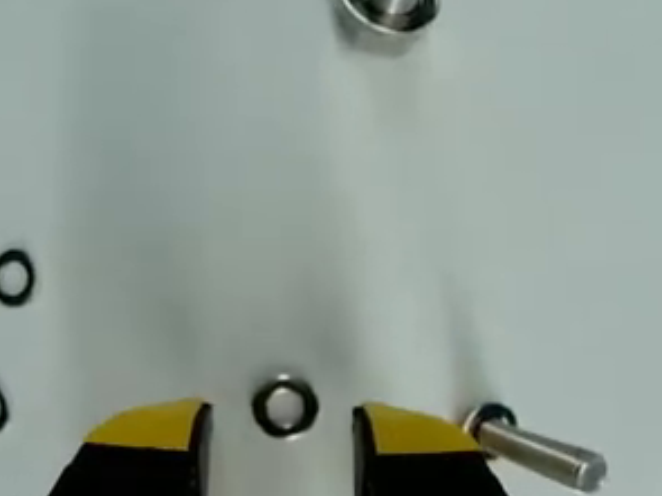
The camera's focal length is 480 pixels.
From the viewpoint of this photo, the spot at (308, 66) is 0.15 meters away.
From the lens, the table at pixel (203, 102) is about 0.15 meters away.
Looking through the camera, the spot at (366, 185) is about 0.15 meters away.
